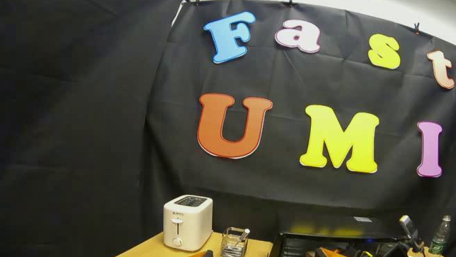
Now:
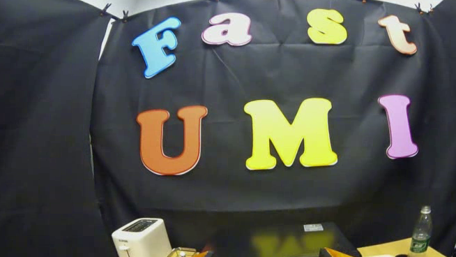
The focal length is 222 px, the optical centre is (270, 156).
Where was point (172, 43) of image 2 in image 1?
[245, 36]
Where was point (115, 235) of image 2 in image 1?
[168, 206]
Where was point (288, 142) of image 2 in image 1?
[339, 147]
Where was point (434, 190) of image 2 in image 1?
[447, 209]
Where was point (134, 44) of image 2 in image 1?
[206, 28]
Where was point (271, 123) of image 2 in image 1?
[327, 127]
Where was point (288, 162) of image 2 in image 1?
[336, 164]
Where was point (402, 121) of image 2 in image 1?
[433, 146]
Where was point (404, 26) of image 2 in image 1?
[447, 62]
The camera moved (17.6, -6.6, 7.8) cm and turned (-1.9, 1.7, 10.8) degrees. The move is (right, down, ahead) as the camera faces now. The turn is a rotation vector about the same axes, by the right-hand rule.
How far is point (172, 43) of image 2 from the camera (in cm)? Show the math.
Same point in image 1: (245, 36)
Lens distortion: too large to triangulate
Depth ≈ 83.4 cm
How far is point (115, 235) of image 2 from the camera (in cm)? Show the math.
Same point in image 1: (168, 206)
Lens distortion: too large to triangulate
Depth ≈ 49.6 cm
